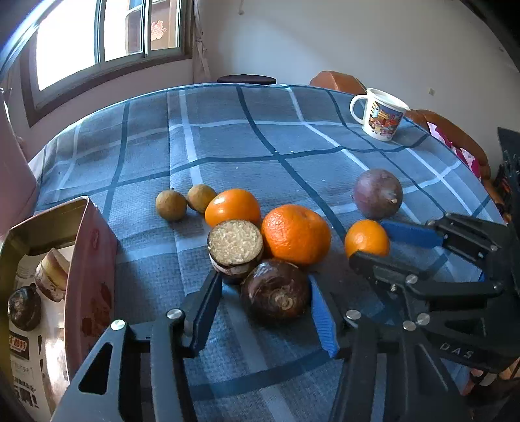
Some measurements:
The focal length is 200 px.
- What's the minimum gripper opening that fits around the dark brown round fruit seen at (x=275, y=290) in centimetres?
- 3.6 cm.
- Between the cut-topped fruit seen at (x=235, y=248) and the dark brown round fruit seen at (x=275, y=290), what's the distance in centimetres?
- 3.2 cm.
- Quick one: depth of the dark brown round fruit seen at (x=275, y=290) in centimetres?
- 10.1 cm.
